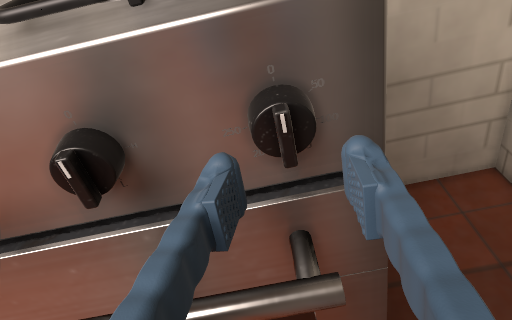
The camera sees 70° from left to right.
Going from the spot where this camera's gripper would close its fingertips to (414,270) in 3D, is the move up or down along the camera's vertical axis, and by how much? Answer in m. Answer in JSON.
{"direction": "down", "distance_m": 0.022}

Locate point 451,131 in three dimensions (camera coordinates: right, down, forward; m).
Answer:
(0.623, -0.091, 1.159)

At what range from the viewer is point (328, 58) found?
21.4 cm

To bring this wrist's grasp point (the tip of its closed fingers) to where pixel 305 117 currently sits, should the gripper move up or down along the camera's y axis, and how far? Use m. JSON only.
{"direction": "up", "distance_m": 0.033}

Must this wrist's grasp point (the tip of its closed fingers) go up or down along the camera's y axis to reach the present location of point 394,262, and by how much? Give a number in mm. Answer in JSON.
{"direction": "down", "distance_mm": 26}

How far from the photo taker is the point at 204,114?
230mm

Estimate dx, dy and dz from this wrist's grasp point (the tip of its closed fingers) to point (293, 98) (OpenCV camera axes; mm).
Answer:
(4, -43, 33)

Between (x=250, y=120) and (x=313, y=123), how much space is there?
0.04 m

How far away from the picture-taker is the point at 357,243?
0.29 meters

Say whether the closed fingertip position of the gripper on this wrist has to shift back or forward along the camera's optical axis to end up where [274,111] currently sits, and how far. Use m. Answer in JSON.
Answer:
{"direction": "forward", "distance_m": 0.023}

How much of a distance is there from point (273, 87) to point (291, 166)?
0.05 meters

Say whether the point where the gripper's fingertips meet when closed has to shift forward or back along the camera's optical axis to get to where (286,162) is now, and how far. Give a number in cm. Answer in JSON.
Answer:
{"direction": "forward", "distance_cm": 4.0}

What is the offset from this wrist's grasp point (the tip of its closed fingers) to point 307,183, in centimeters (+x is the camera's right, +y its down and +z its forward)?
(2.2, 1.0, 10.4)

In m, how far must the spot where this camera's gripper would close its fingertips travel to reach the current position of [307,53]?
0.08

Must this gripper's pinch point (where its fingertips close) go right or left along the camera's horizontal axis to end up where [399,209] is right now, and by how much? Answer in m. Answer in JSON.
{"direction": "right", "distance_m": 0.029}

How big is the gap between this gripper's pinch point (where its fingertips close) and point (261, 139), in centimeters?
4.9

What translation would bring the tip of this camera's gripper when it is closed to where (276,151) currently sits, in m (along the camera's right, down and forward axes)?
(-0.005, -0.013, 0.048)

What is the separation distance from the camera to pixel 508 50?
1.01 meters

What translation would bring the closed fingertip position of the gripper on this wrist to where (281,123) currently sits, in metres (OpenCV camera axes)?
(-0.003, -0.028, 0.024)

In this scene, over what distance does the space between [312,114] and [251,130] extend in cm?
3.7
